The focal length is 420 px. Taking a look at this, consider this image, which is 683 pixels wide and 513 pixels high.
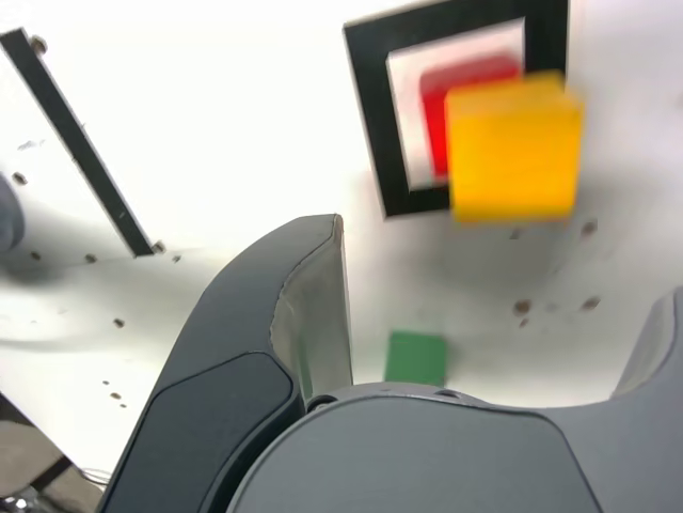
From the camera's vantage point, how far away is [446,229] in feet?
0.809

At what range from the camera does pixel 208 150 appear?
246mm

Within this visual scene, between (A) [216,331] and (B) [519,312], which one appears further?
(B) [519,312]

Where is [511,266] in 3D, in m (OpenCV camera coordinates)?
(0.106, 0.006, 0.253)

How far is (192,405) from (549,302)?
251 millimetres

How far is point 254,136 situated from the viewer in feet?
0.772

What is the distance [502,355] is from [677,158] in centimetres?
15.8

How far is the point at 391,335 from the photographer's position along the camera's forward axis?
0.303 metres

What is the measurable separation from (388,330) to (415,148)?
13.7cm

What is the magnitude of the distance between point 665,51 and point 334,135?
153mm

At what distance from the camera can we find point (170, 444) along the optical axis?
0.206ft

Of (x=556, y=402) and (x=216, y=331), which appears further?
(x=556, y=402)

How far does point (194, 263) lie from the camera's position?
299 millimetres

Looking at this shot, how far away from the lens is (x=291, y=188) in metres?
0.250

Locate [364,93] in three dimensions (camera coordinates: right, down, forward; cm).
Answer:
(1.3, -8.3, 21.1)

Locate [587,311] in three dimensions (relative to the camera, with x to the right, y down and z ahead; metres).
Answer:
(0.158, 0.034, 0.261)

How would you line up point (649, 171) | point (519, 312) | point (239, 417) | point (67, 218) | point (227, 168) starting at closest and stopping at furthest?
point (239, 417) → point (649, 171) → point (227, 168) → point (519, 312) → point (67, 218)

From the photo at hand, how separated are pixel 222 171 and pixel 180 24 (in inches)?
3.13

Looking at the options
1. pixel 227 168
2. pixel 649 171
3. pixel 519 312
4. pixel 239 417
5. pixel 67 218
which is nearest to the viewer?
pixel 239 417

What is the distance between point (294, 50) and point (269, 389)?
0.185 metres

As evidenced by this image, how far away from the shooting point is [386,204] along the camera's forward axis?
9.63 inches

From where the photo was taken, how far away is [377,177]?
236 millimetres

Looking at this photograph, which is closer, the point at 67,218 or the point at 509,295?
the point at 509,295
